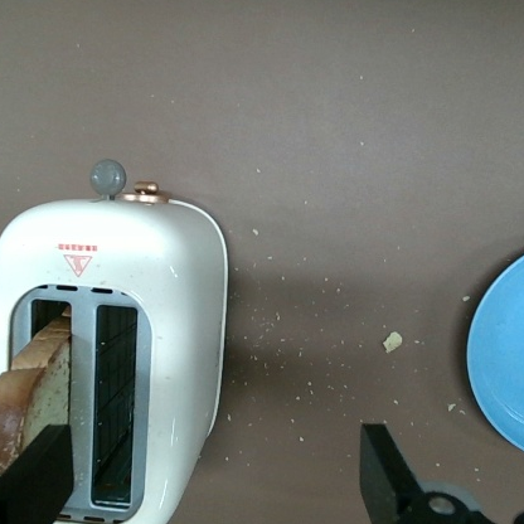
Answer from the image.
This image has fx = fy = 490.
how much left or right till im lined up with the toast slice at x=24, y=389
left: 10.5 cm
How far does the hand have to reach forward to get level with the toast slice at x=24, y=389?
8.3 cm
